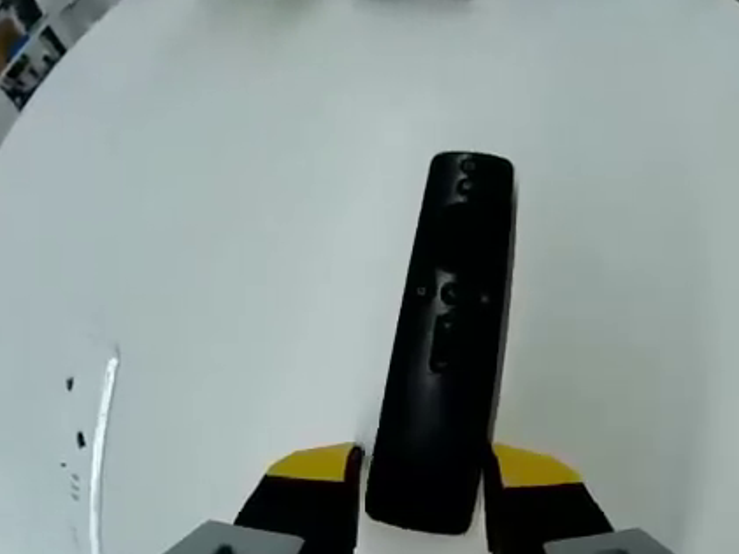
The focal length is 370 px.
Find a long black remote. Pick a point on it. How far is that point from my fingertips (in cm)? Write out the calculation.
Where the fingertips would meet: pixel (420, 405), depth ≈ 12.4 cm
Long black remote: pixel (444, 372), depth ≈ 12.5 cm
Ahead = object depth - fingertip depth = 12.5 - 12.4 = 0.1 cm
Right of the fingertips ≈ 0.9 cm
Down from the fingertips ≈ -1.2 cm
Distance = √(ahead² + right² + down²) = √(0.1² + 0.9² + (-1.2)²) = 1.5 cm
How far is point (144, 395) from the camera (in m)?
0.133
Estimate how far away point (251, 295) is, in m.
0.152
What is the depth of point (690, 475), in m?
0.111
